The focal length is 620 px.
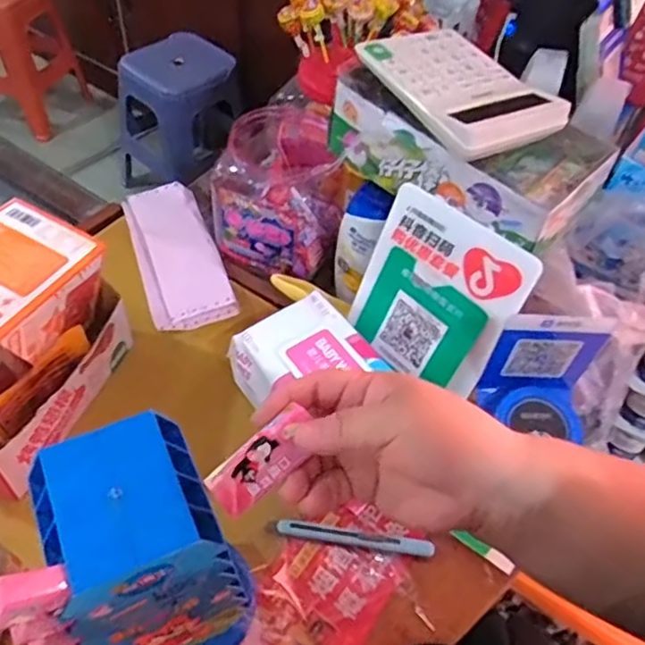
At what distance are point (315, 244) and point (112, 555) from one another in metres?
0.46

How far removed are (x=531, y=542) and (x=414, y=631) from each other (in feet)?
0.78

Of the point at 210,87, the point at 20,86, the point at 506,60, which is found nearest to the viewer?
the point at 506,60

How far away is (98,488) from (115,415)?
0.932 ft

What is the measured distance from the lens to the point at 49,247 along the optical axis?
54.7cm

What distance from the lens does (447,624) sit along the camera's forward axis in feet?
1.71

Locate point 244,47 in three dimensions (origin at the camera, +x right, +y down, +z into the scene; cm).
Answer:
(-24.7, -86.7, 196.4)

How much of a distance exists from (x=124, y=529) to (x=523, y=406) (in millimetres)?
367

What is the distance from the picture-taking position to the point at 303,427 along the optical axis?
340 mm

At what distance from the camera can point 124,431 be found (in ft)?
1.18

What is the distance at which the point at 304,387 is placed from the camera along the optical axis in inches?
14.18

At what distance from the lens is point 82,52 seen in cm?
247.9

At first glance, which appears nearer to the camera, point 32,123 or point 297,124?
point 297,124

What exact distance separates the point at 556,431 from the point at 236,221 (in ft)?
1.30

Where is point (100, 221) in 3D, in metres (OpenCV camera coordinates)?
(-0.282, -0.129, 0.790)

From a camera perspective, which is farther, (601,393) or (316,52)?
(316,52)

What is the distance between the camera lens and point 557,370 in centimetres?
55.9

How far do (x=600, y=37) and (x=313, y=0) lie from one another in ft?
1.12

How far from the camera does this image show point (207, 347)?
65.8 centimetres

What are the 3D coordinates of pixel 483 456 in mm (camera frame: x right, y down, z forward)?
(84, 70, 325)

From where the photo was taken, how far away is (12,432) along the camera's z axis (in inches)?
21.16

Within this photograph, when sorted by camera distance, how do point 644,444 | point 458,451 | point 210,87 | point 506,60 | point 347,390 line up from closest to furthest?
point 458,451 < point 347,390 < point 644,444 < point 506,60 < point 210,87

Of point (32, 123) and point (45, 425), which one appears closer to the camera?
point (45, 425)
